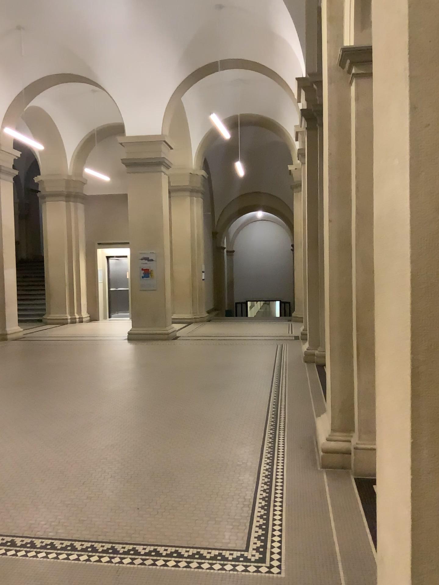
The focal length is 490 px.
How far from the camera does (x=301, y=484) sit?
3.50 m

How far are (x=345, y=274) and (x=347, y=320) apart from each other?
36 cm

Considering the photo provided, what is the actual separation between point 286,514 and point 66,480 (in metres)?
1.67

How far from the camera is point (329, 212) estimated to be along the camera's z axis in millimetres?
3914

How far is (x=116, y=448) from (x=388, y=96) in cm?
372

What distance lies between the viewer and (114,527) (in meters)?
2.97

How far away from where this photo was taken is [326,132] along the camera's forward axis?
3.91 meters

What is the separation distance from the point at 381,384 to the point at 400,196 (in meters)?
0.55

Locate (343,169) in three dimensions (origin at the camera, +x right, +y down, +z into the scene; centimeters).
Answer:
(97, -91, 376)

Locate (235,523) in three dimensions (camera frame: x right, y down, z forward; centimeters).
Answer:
(10, 147, 300)

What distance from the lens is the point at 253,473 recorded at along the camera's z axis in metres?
3.71

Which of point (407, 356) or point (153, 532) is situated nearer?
point (407, 356)

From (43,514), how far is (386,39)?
3.25 metres

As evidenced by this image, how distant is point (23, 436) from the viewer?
453 centimetres

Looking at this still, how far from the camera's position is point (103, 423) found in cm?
492

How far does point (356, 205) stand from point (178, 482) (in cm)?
245

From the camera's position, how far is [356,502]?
125 inches

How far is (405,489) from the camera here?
1327 mm

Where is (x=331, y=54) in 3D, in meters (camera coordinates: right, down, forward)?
(0.90, -1.85, 3.87)
